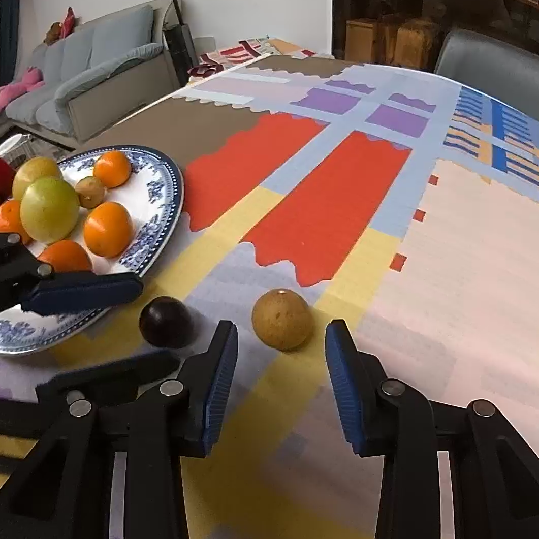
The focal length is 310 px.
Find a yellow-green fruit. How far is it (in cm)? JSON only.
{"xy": [280, 315], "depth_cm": 13.1}
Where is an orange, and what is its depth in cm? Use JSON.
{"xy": [108, 226], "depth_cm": 16.9}
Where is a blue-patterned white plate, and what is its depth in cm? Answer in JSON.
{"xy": [150, 194], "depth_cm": 21.7}
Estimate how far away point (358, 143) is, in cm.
27.1
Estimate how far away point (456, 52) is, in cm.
40.0
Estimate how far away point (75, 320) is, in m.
0.14
